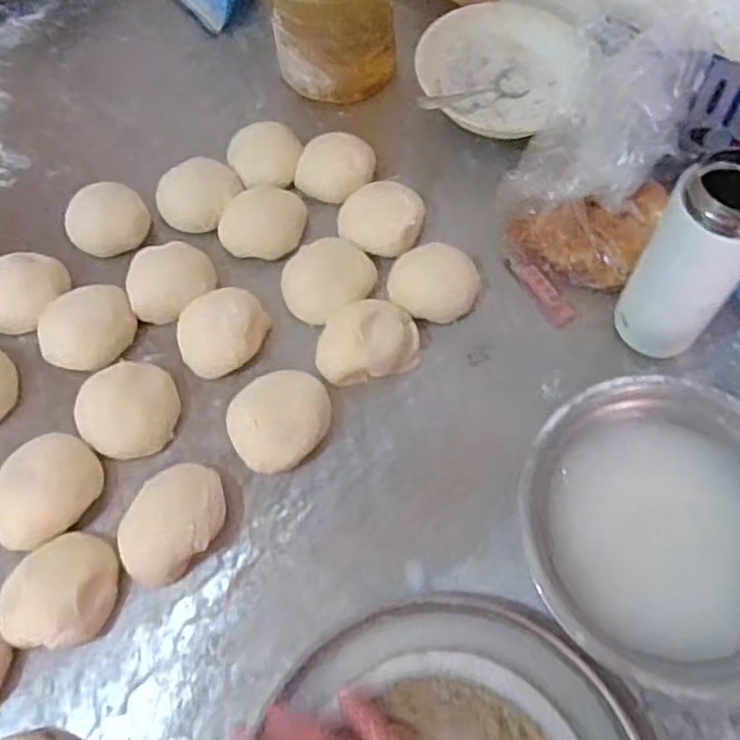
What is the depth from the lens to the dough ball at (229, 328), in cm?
55.1
